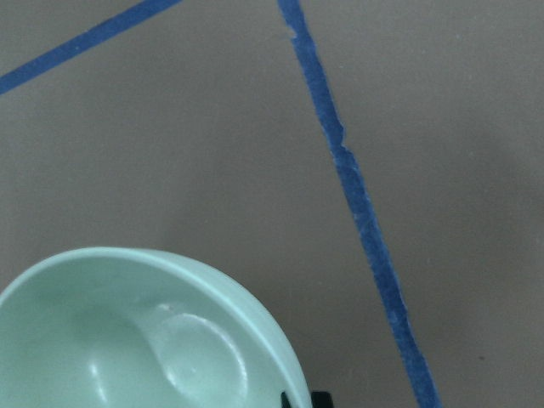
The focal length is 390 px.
Which of these is closer to the viewer: the spot at x=59, y=301 or the spot at x=172, y=157? Use a full sentence.

Between the spot at x=172, y=157 and the spot at x=59, y=301, the nearer to the camera turns out to be the spot at x=59, y=301.

Measure the straight-line distance from the spot at x=489, y=381 to the spot at x=172, y=157. [inches] Use a full sentence.

The spot at x=172, y=157 lies at a distance from the spot at x=489, y=381 of about 7.1 inches.

From this vantage point, how far off is the spot at x=489, y=381 (inches)? Use a full sentence.

As far as I can tell, the spot at x=489, y=381 is 6.7 inches from the camera.

